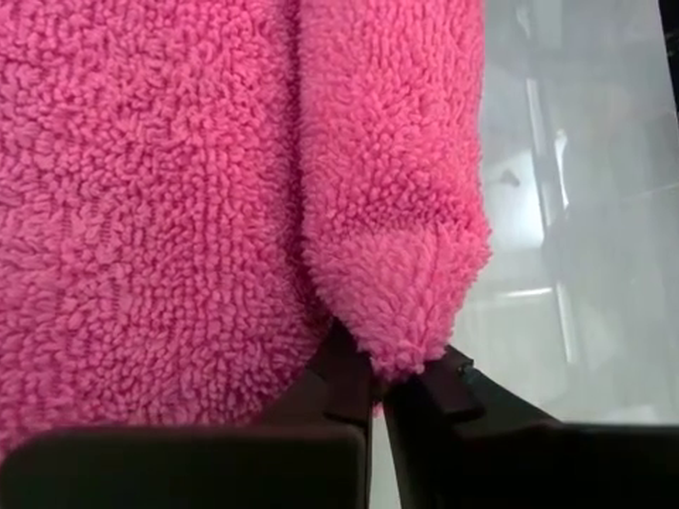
[INFO] depth to the thick roll located at (392,170) (inches): 3.8
[INFO] depth to the spot at (659,323) (inches): 7.9
[INFO] depth to the spot at (187,468) (inches): 1.4
[INFO] depth to the spot at (617,289) (inches): 7.1
